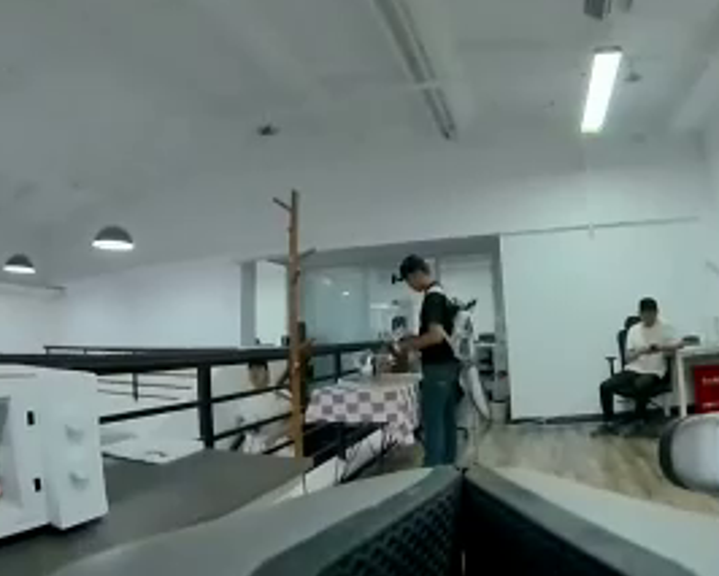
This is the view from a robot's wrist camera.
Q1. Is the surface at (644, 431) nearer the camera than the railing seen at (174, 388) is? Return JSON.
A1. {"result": true}

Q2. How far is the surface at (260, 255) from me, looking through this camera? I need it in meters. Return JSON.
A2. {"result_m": 5.20}

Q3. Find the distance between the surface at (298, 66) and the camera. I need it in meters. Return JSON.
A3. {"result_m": 3.60}

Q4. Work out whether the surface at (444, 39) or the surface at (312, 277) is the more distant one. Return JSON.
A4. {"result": "surface at (312, 277)"}

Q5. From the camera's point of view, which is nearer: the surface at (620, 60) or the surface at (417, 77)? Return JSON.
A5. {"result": "surface at (620, 60)"}

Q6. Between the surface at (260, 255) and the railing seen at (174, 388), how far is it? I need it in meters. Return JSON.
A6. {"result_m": 2.10}

